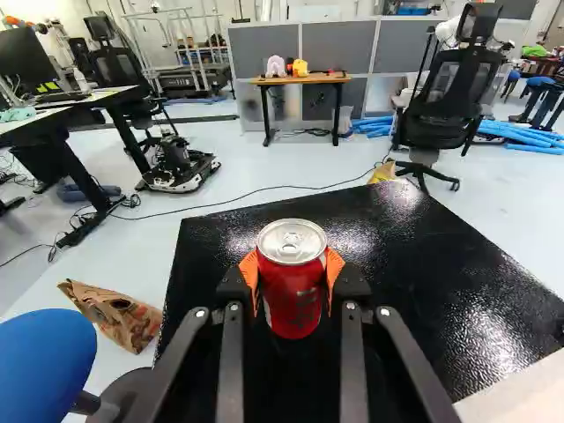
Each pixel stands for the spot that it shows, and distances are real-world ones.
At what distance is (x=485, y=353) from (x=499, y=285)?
0.102 meters

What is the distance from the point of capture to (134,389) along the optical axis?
731 millimetres

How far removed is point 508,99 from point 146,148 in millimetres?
6290

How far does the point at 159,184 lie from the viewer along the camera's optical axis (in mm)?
1826

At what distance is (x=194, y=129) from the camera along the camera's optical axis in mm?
3301

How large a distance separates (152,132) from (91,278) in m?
2.634

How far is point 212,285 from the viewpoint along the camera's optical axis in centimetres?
28.1

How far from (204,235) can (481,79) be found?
5.932 ft

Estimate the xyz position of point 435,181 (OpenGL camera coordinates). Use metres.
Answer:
(1.305, 0.347, -1.886)

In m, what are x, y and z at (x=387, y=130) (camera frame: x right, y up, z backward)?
(1.236, 1.147, -2.686)

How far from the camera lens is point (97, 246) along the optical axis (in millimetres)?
1434

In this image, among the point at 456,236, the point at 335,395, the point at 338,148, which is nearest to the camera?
the point at 335,395

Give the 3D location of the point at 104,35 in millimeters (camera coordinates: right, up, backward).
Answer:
(-1449, 1438, -1561)

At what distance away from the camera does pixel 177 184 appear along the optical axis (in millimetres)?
1812

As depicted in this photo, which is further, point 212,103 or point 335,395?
point 212,103

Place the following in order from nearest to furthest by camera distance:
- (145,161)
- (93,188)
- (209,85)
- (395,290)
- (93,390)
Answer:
(395,290), (93,390), (93,188), (145,161), (209,85)

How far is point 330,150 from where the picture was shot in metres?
2.506

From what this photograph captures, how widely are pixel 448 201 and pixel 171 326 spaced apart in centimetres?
201.4

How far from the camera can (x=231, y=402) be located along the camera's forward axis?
81mm

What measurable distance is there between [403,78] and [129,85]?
293.0 cm

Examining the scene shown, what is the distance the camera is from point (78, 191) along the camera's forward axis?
184.5 centimetres

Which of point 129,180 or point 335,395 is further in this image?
point 129,180

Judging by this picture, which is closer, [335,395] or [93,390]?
[335,395]
